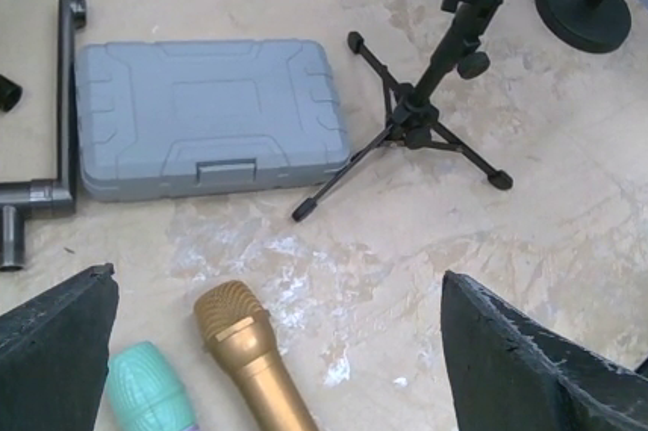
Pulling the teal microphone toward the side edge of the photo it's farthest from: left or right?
right
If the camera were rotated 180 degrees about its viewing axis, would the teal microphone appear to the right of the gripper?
yes
